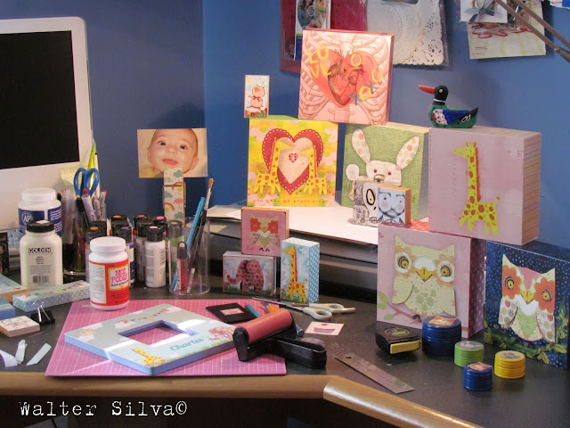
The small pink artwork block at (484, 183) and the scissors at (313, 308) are 0.34m apart.
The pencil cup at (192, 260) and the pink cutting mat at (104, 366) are 0.36m apart.
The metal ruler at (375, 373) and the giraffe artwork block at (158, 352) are 0.30m apart.
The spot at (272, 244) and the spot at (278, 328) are 0.26m apart.
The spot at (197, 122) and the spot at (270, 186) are 0.37m apart.
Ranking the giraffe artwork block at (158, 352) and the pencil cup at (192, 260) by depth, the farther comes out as the pencil cup.
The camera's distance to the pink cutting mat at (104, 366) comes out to 1.62m.
